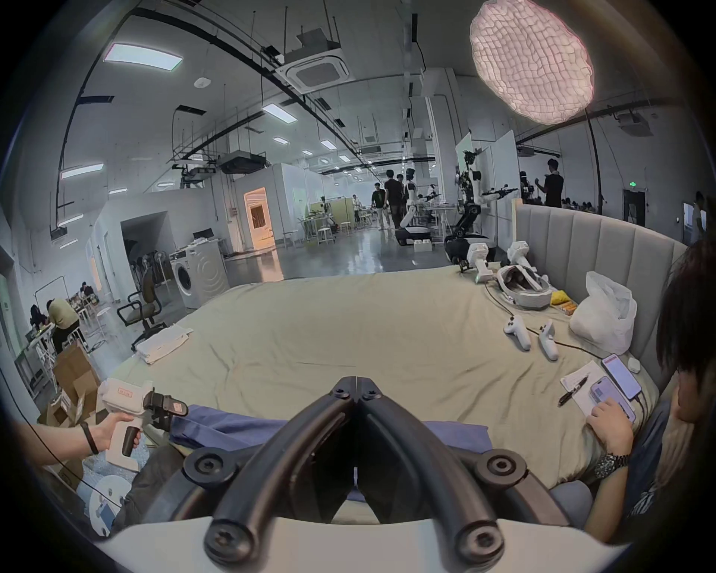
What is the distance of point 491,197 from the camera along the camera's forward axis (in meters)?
2.145

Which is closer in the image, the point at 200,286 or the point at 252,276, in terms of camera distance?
the point at 200,286

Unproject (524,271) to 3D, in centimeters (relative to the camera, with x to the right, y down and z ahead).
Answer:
(67.2, -6.0, 68.5)

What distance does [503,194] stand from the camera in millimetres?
2072

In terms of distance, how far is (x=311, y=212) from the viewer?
7394 millimetres

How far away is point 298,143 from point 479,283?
834.3 cm

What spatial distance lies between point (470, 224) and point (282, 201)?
6447mm

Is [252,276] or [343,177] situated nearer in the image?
[252,276]

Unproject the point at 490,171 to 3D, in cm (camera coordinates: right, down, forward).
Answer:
(222.4, -192.3, 275.1)

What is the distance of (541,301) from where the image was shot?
0.569 metres

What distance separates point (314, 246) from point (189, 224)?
4.834m

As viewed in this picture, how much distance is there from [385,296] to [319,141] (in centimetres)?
795.5

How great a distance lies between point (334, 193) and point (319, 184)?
2.369ft

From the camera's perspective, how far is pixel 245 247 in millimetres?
7513

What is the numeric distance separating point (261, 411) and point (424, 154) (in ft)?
27.528

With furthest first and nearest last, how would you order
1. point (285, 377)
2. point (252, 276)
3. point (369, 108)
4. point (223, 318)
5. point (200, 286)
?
point (369, 108) → point (252, 276) → point (200, 286) → point (223, 318) → point (285, 377)

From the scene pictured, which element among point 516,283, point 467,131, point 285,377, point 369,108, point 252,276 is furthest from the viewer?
point 369,108

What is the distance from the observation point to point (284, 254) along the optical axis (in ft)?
17.954

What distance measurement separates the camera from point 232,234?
703.9cm

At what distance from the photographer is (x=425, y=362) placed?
0.500m

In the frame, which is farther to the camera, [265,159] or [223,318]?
[265,159]

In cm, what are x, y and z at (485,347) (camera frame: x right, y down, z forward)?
(35.0, 16.6, 50.0)

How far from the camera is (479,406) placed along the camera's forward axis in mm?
342
